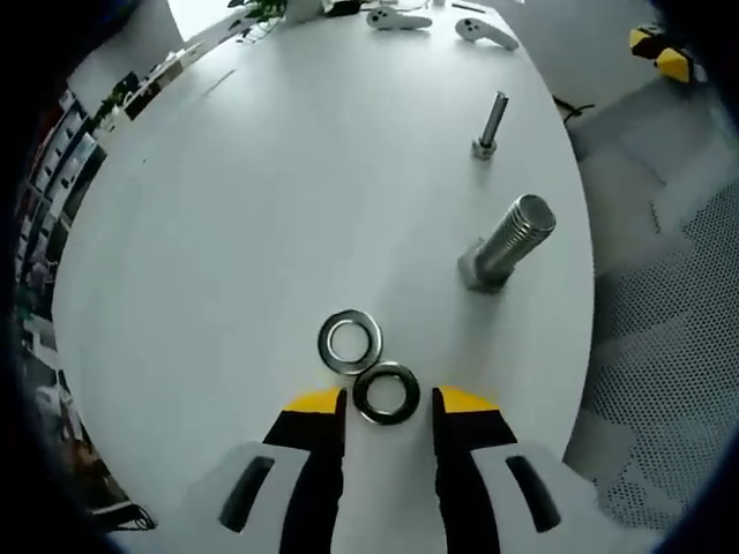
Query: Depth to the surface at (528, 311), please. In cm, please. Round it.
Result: approx. 14 cm
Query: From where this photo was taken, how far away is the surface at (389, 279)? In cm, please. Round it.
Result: approx. 15 cm
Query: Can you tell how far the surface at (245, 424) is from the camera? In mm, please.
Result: approx. 123 mm
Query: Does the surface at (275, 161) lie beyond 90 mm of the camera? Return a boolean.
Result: true
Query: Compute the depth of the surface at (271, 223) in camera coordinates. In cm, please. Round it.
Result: approx. 16 cm
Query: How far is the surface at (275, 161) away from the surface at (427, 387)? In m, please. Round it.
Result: approx. 0.21 m
